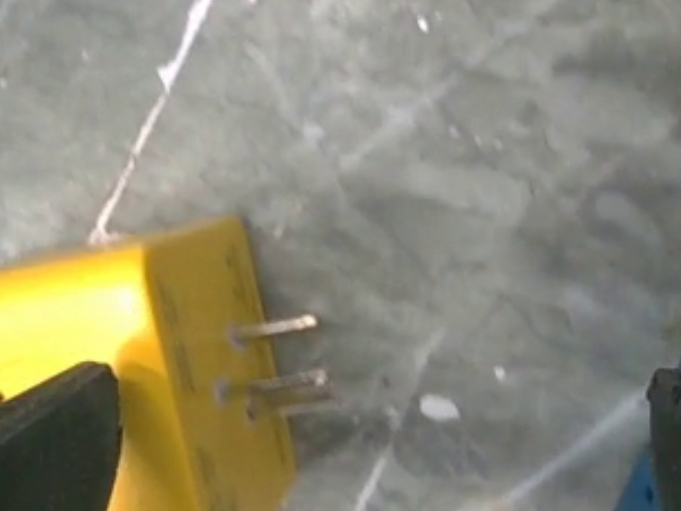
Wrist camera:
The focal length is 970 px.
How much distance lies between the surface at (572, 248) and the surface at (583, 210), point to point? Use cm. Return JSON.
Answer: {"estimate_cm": 0.8}
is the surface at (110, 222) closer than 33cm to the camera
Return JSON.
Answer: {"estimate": true}
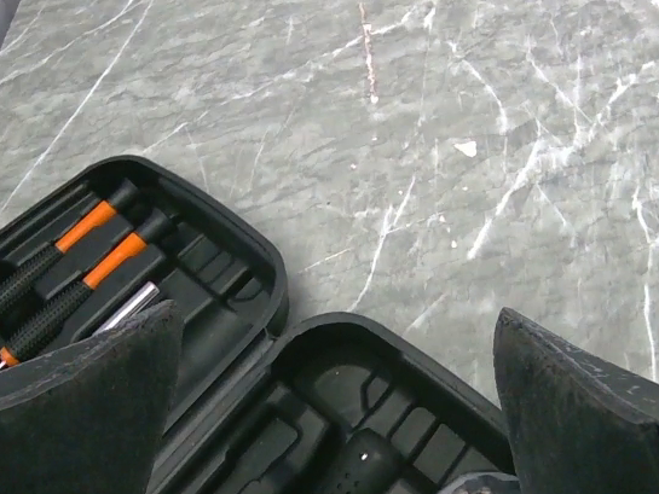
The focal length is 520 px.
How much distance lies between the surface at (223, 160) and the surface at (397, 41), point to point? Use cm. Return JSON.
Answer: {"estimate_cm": 13.7}
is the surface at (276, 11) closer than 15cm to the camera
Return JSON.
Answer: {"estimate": false}
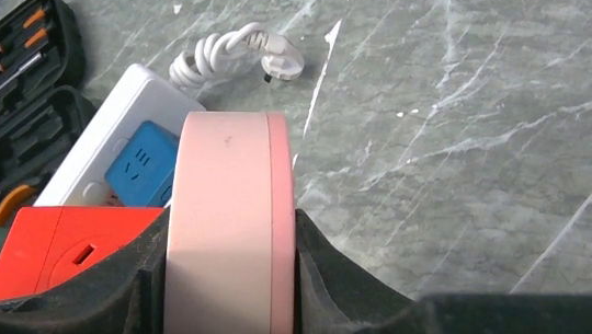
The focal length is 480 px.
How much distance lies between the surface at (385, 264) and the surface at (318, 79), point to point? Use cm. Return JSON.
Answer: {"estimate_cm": 15.3}
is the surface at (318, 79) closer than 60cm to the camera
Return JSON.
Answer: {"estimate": true}
